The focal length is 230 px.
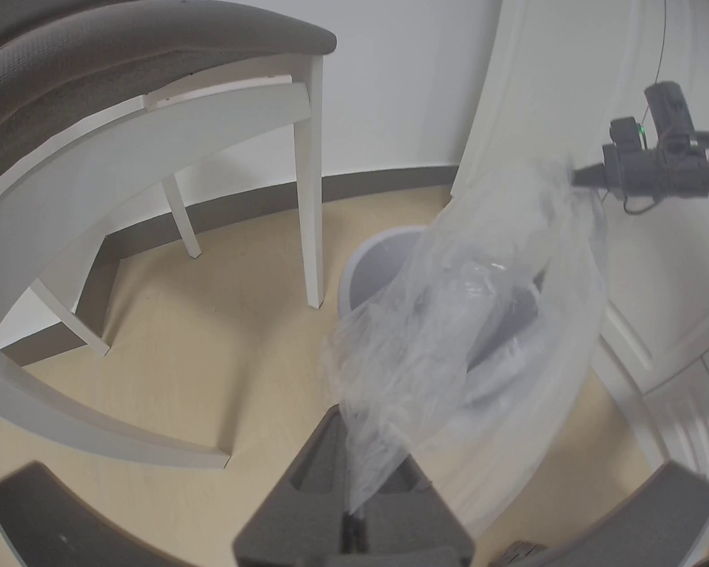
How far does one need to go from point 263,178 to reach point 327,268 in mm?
334

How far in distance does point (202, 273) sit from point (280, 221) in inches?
10.76

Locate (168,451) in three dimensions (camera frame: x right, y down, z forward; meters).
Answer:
(-0.182, 0.164, 0.153)

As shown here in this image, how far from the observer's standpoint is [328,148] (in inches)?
24.76

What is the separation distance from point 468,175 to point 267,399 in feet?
2.505

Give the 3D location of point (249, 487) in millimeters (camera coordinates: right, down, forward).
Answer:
(-153, 299, 248)

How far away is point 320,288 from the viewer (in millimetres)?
437

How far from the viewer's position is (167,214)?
512mm

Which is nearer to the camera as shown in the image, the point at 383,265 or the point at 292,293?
the point at 383,265

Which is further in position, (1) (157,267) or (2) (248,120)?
(1) (157,267)

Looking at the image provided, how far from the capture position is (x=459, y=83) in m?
0.625

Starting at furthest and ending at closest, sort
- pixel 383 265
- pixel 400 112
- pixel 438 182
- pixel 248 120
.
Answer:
pixel 438 182 → pixel 400 112 → pixel 383 265 → pixel 248 120

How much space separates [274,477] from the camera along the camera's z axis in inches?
10.44

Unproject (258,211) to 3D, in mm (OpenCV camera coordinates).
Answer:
(-293, -221, 657)

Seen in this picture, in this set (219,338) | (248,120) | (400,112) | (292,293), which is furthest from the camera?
(400,112)

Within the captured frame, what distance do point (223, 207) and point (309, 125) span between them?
1.631 ft

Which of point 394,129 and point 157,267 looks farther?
point 394,129

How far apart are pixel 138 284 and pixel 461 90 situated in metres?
1.201

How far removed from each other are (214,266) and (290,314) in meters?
0.255

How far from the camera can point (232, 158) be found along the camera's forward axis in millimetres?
518

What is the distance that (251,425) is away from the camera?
31.0cm

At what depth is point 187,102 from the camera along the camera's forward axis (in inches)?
3.43

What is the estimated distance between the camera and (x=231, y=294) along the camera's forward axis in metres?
0.474
